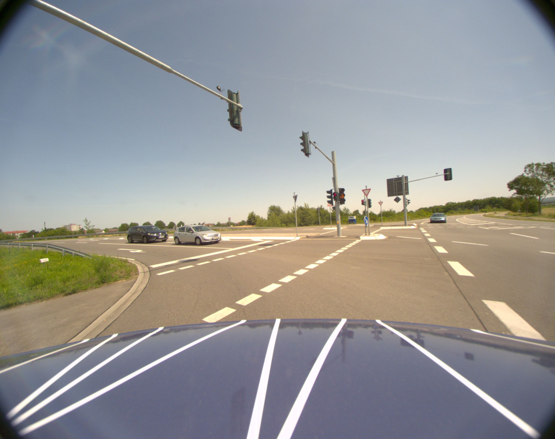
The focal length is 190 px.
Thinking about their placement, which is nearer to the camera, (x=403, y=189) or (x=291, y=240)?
(x=291, y=240)

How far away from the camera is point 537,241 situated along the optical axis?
32.3 feet

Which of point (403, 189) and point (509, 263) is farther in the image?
point (403, 189)

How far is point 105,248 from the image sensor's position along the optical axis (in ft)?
55.8

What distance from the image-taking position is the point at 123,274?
7.02 meters

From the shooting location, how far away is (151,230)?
19.4 metres

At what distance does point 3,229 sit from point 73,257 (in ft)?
238

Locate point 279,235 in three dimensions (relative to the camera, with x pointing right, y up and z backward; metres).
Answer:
(0.07, -1.33, -18.35)

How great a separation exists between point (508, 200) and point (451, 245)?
10493 cm

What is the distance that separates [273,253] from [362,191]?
771 cm

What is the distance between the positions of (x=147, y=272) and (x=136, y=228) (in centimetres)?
1445

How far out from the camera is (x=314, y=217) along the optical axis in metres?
43.7

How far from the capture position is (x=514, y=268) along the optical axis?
18.4ft

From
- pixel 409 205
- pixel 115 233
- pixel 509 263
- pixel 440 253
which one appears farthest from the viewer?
pixel 115 233

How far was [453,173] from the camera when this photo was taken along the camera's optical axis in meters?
21.0

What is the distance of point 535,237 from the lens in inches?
449

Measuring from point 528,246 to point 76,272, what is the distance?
18.8 m

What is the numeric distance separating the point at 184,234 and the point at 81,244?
56.7ft

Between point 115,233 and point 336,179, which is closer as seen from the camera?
point 336,179

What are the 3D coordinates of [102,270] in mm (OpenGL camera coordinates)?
(-5964, -1666, -6614)

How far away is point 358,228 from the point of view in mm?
25773

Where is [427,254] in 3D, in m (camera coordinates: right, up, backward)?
(5.94, -1.30, -7.80)

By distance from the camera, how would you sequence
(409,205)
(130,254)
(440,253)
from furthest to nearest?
(409,205) > (130,254) > (440,253)
